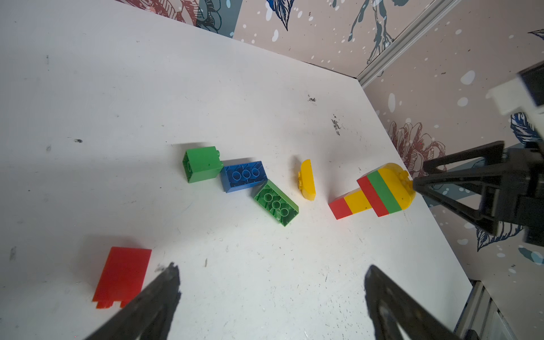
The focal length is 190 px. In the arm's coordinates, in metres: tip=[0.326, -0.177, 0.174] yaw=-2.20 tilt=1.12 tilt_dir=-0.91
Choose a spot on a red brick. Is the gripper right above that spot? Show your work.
Red brick: pixel (122, 276)
Going straight down, the gripper lands at: (198, 288)
Gap right in the image ≈ -0.071 m
Gap up in the image ≈ 0.005 m
Image right, in the arm's axes = (cos(yaw), sin(yaw)) = (cos(-2.20), sin(-2.20)) = (-0.589, -0.808)
Image up, in the arm's axes = (-sin(yaw), cos(yaw)) = (0.808, -0.589)
Move = gap right × image right + gap up × image up = -0.071 × (-0.589, -0.808) + 0.005 × (0.808, -0.589) = (0.046, 0.054) m
Target = tip + move = (0.326, -0.177) + (0.046, 0.054) = (0.372, -0.123) m
Distance to move = √(0.046² + 0.054²) = 0.071 m
Lined up (within 0.02 m)? 0.071 ≥ 0.02, so no
